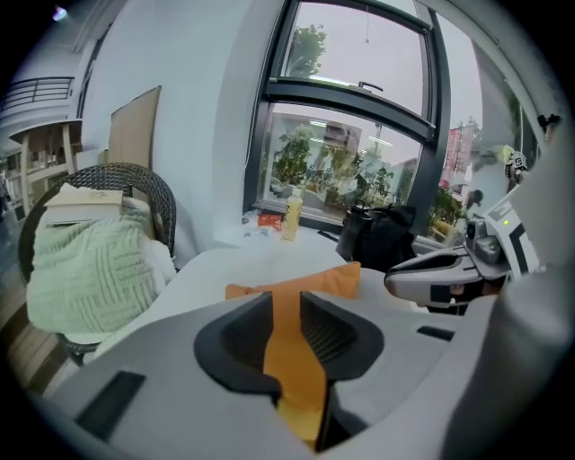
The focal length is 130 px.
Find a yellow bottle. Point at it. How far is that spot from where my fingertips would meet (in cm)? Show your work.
Where the fingertips would meet: pixel (295, 288), depth ~ 11.0 cm
Yellow bottle: pixel (293, 214), depth ~ 50.4 cm
Ahead = object depth - fingertip depth = 50.4 - 11.0 = 39.4 cm
Right of the fingertips ~ 1.7 cm
Down from the fingertips ~ -10.0 cm
Straight-line distance = sqrt(ahead**2 + right**2 + down**2) = sqrt(39.4**2 + 1.7**2 + (-10.0)**2) = 40.7 cm
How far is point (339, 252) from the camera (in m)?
0.501
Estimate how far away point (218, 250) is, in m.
0.250
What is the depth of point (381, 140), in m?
0.550
